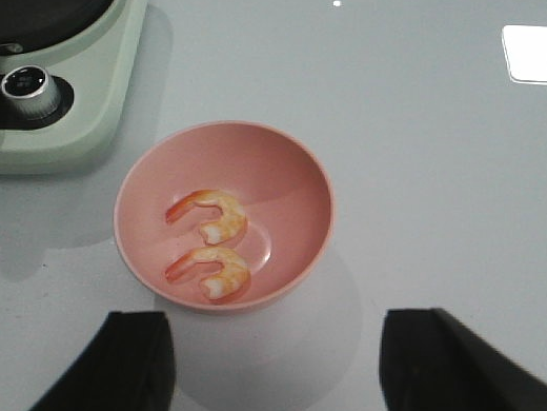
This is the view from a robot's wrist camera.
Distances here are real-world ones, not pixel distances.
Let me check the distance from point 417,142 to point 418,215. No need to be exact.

Roughly 7 centimetres

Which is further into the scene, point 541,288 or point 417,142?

Point 417,142

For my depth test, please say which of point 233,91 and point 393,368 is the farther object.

Point 233,91

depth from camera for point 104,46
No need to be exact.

Roughly 39 centimetres

